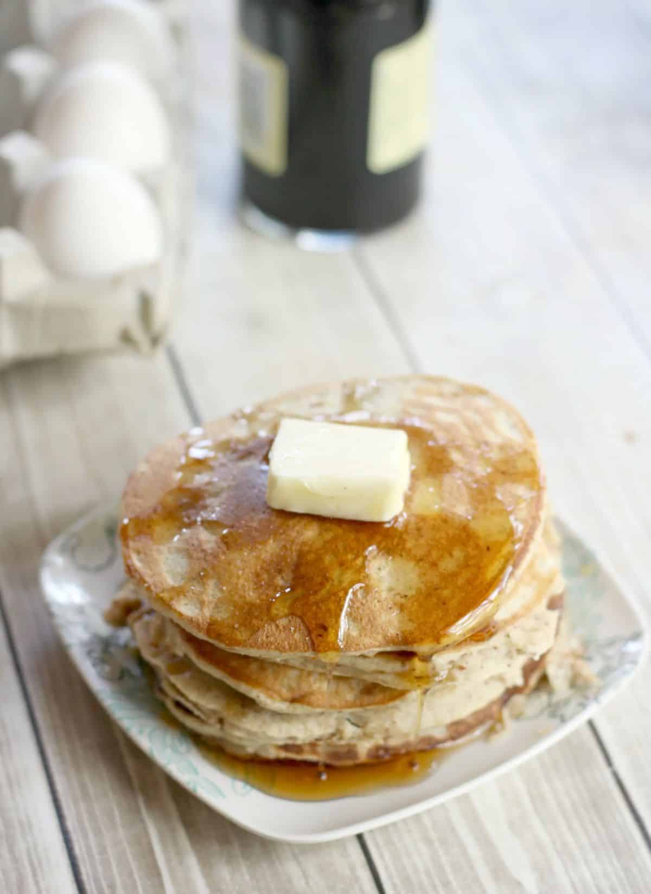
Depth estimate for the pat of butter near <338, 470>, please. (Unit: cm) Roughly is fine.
43 centimetres

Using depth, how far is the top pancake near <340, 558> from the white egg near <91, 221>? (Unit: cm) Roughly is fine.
16 centimetres

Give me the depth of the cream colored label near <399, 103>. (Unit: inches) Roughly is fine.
23 inches

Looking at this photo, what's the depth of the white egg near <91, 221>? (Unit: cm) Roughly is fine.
53 centimetres

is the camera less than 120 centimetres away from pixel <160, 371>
yes

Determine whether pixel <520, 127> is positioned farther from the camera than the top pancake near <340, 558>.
yes

